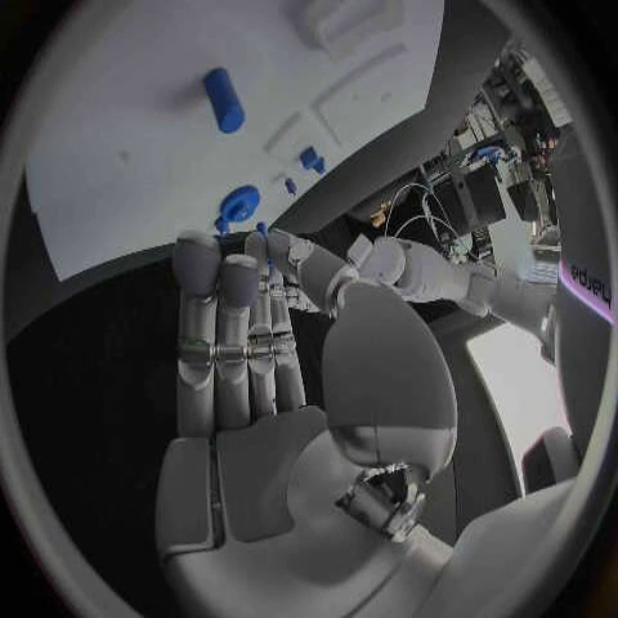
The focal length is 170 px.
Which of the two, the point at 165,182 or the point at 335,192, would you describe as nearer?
the point at 165,182

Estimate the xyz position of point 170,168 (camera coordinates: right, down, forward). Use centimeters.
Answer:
(-11.5, -9.7, 10.5)

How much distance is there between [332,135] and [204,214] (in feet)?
0.647

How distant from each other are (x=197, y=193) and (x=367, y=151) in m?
0.309

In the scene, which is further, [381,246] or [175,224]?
[381,246]

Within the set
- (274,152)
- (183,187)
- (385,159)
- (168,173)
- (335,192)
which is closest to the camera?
(168,173)

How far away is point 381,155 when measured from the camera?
12.36 inches

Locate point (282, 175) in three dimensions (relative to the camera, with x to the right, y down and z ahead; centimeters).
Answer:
(-3.3, -16.1, 23.3)

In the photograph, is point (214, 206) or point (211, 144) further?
point (214, 206)

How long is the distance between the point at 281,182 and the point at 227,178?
4.03 inches

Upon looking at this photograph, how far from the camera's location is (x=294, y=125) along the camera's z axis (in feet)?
0.485

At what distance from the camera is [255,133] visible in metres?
0.134

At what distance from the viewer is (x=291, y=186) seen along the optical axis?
0.231 metres

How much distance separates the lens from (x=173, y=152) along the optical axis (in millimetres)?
93

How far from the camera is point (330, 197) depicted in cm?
46.0

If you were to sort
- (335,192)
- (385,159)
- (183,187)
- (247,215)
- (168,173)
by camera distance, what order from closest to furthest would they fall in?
(168,173), (183,187), (247,215), (385,159), (335,192)

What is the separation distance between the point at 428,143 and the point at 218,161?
51.4cm

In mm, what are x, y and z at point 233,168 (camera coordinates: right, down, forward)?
(-79, -127, 162)

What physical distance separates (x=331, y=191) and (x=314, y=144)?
0.759 ft

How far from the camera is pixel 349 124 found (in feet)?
0.587

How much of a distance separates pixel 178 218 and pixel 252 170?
0.106m

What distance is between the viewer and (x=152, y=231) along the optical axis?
15.9cm

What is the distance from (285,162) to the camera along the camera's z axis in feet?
0.677
